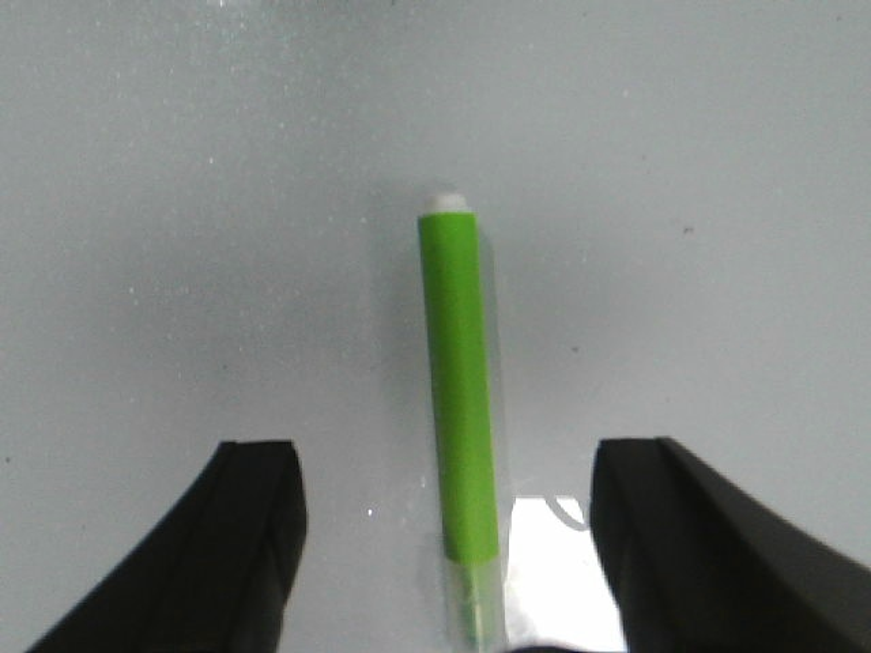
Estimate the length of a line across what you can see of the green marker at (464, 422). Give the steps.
Physical size ~ 1.5 cm
Edges: (436, 425), (488, 421)
Apparent size = sqrt((488 - 436)**2 + (425 - 421)**2) = 52 px
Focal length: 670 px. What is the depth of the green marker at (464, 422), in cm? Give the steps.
Distance from the camera = focal length * physical size / apparent size = 670 * 1.5 / 52 = 19.3 cm
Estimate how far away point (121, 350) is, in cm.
19.6
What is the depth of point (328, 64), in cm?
19.2
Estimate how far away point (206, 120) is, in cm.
19.4
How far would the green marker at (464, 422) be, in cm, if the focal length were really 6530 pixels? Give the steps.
Distance from the camera = focal length * physical size / apparent size = 6530 * 1.5 / 52 = 188.4 cm
